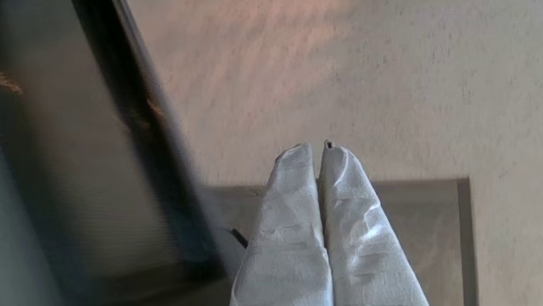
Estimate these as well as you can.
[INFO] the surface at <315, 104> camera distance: 40.2 centimeters
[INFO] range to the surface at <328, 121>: 39.9 centimeters
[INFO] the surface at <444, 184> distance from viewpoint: 38.0 centimeters
